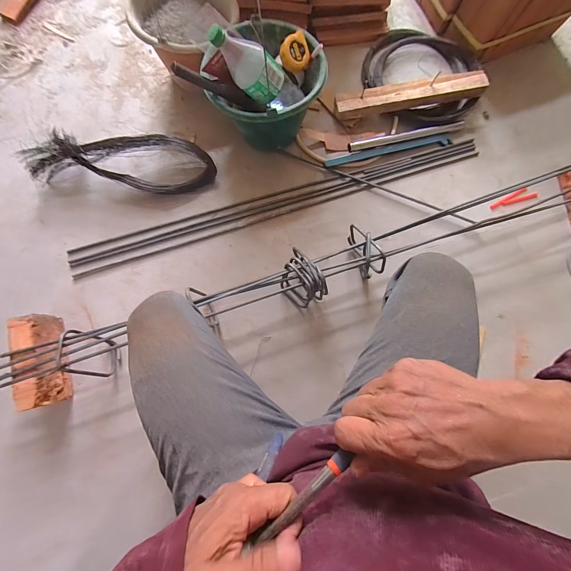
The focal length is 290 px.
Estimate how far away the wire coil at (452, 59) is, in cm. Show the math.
Opposite edges: (361, 67), (480, 67)
Actual span: about 35.4 cm
Span in pixels = 480 - 361 = 119 px
Distance from the camera = focal length * actual span / span in pixels = 290 * 35.4 / 119 = 86.3 cm
